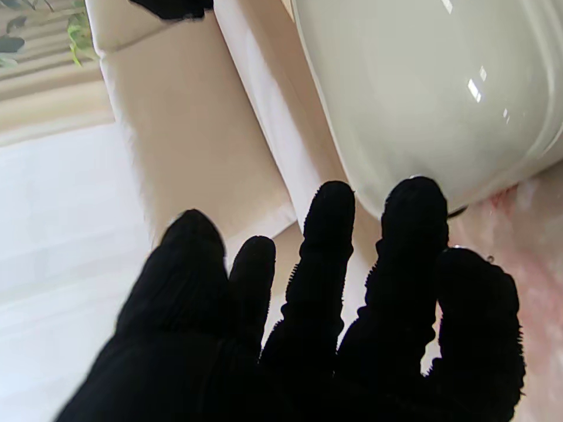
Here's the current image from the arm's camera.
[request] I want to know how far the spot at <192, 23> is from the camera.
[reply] 22.7 in.
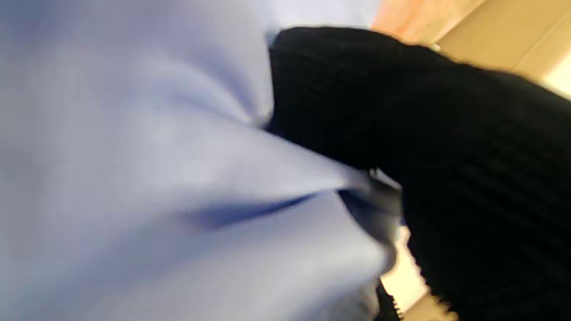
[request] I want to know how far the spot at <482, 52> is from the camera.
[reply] 16.2 in.
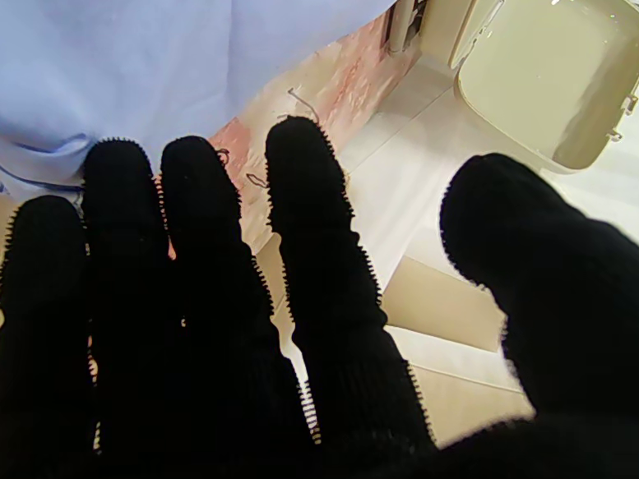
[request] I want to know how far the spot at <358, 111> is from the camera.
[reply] 22.0 in.
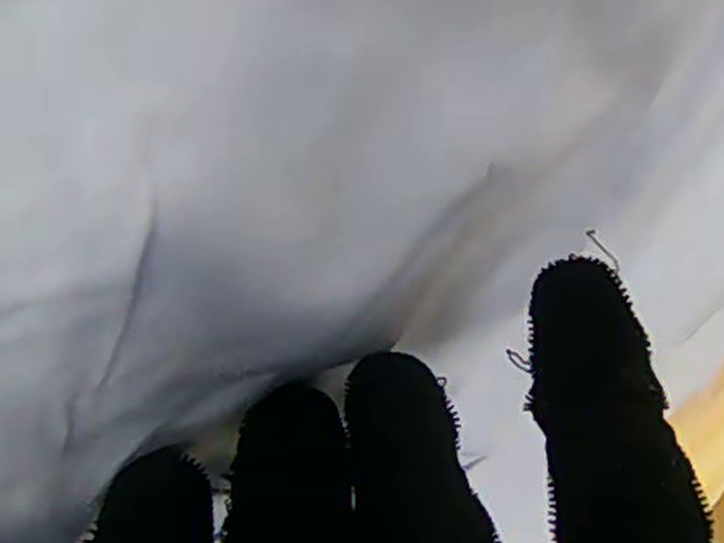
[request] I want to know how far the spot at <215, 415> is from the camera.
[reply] 5.4 in.
